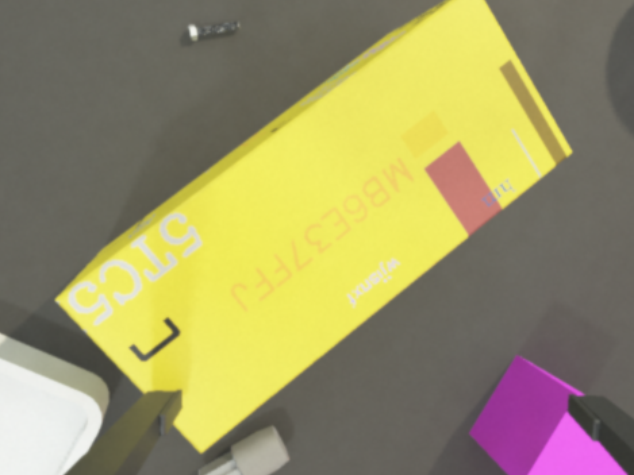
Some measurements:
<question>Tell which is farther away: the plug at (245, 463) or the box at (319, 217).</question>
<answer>the plug</answer>
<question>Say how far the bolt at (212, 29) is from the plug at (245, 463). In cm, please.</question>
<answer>~16.4 cm</answer>
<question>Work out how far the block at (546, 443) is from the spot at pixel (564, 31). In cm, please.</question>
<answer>~16.8 cm</answer>
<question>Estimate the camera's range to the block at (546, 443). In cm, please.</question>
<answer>~21.1 cm</answer>
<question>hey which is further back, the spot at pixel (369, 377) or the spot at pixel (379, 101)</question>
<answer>the spot at pixel (369, 377)</answer>
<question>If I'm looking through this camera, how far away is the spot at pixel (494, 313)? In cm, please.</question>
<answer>~24.5 cm</answer>
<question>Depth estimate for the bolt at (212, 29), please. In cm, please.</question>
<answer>~19.9 cm</answer>
